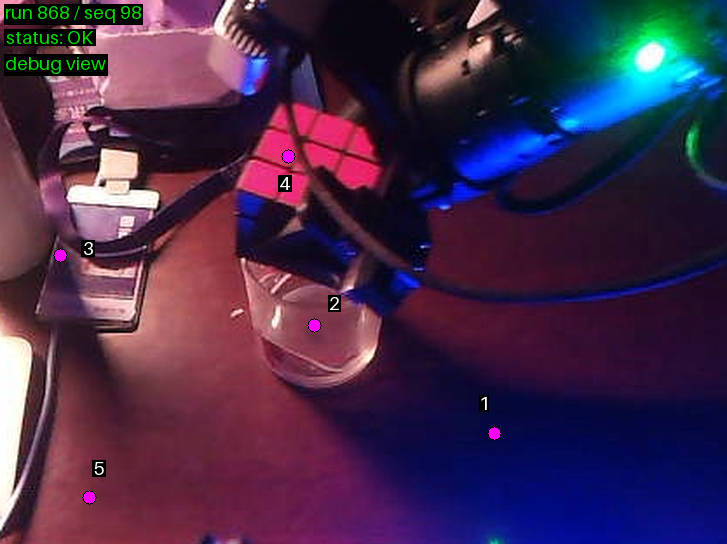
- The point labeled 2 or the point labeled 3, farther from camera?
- the point labeled 3
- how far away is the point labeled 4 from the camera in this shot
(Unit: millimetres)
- 351 mm
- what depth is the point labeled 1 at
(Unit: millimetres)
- 456 mm
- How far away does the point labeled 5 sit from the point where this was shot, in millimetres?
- 421 mm
